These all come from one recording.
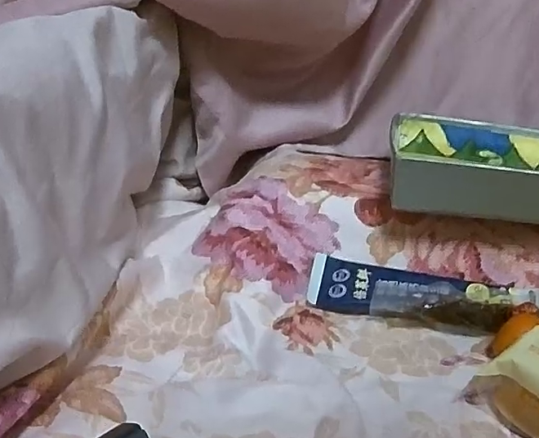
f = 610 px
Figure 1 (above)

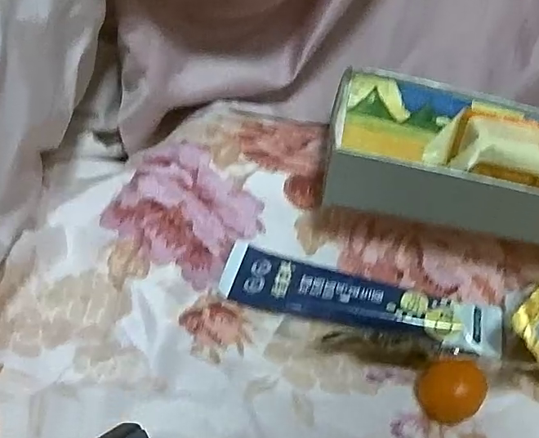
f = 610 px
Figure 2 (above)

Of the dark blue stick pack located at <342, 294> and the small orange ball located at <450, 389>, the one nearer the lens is the small orange ball.
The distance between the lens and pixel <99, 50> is 18.1in.
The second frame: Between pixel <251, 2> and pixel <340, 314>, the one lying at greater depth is pixel <251, 2>.
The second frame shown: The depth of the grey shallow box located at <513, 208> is 12.7in.
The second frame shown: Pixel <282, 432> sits 10.5in from the camera.
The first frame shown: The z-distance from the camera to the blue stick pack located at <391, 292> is 15.7in.
